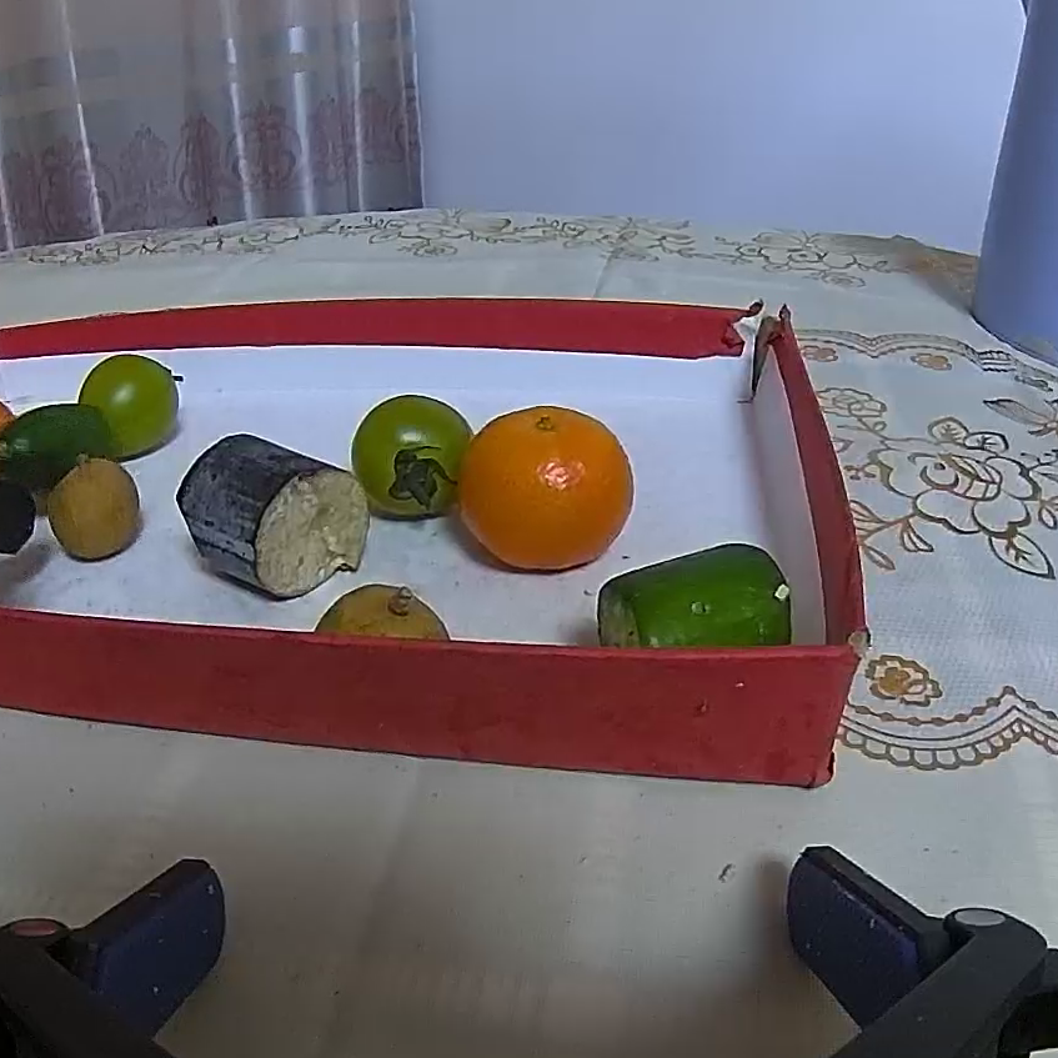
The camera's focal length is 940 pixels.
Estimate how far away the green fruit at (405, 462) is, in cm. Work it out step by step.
Physical size ≈ 3.3 cm
Edges: (393, 514), (422, 396)
Size in the image = √((422 − 393)² + (514 − 396)²) = 122 px
Distance = focal length × physical size ÷ size in the image = 940 × 3.3 ÷ 122 = 25.4 cm
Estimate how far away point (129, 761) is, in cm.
18.2
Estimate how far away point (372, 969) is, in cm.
14.4
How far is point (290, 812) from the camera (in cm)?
17.2
